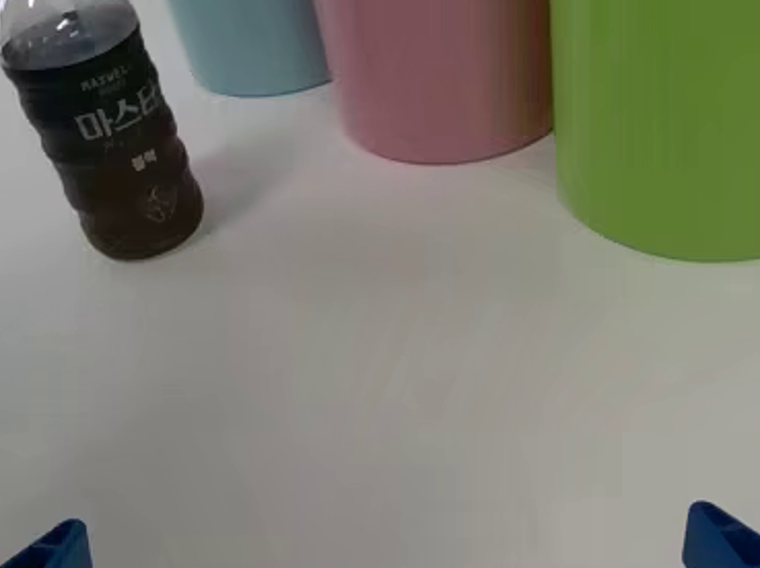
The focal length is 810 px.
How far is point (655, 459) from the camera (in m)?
0.302
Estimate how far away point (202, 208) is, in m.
0.465
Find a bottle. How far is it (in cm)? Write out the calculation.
Pixel: (77, 56)
Edge pixels: (21, 96), (145, 51)
Apparent size = sqrt((145 - 21)^2 + (96 - 51)^2) = 132 px
True size: about 6.1 cm
Depth = focal length * true size / apparent size = 810 * 6.1 / 132 = 37.4 cm
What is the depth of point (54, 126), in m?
0.382
